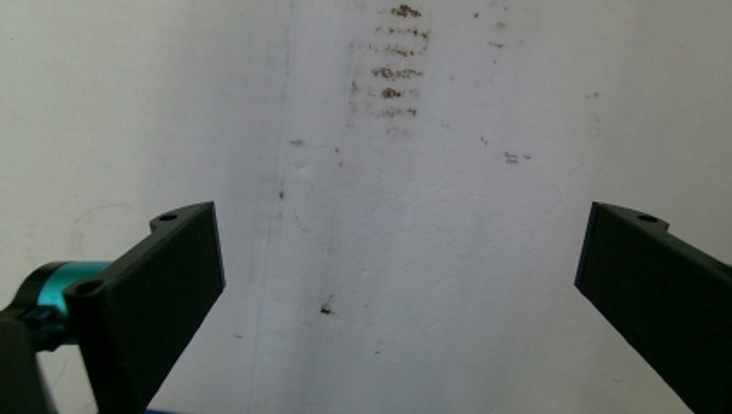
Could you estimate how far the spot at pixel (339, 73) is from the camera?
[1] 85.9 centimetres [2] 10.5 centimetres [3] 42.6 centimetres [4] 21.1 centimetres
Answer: 4
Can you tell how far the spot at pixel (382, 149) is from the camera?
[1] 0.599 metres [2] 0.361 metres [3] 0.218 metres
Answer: 3
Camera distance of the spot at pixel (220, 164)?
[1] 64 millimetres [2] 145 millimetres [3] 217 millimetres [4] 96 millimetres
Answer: 3
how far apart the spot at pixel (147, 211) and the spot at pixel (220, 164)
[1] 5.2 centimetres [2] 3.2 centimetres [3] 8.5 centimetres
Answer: 1
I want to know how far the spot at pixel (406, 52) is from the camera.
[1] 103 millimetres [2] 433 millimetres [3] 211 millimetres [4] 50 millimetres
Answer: 3
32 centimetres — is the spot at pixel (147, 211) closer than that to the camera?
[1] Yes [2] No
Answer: 1
